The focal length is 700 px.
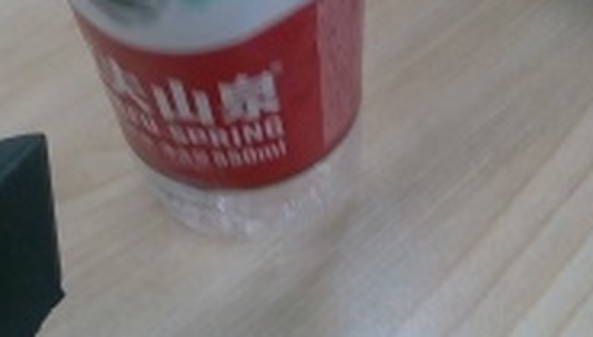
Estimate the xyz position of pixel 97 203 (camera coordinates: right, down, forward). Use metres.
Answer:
(-0.059, 0.010, 0.209)

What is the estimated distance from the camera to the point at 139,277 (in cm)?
19.6

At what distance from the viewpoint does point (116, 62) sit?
0.464 ft

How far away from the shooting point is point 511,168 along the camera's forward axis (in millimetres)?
210

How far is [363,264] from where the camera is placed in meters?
0.195

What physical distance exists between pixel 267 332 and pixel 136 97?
0.245ft

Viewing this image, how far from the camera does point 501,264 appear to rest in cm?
19.4

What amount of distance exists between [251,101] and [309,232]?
6.6 cm

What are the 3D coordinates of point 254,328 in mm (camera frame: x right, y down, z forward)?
(-11, 42, 187)

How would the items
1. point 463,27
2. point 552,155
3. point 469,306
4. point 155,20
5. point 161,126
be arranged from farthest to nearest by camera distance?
point 463,27 > point 552,155 > point 469,306 > point 161,126 > point 155,20

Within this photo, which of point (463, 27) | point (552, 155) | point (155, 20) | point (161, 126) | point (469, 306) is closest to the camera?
point (155, 20)

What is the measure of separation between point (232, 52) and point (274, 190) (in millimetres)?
53

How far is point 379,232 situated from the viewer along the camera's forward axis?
0.201m

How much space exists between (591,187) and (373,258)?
6.8 cm

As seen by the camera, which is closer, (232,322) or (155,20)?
(155,20)

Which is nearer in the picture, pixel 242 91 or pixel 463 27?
pixel 242 91

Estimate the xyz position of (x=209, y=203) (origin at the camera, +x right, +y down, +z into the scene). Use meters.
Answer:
(-0.022, 0.009, 0.181)

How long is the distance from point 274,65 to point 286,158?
33 mm

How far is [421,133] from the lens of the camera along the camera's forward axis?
217 millimetres

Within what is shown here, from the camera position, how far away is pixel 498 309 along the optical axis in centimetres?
18.7

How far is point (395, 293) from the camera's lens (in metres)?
0.191

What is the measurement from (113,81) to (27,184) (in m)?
0.070

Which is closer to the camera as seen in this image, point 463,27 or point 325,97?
point 325,97
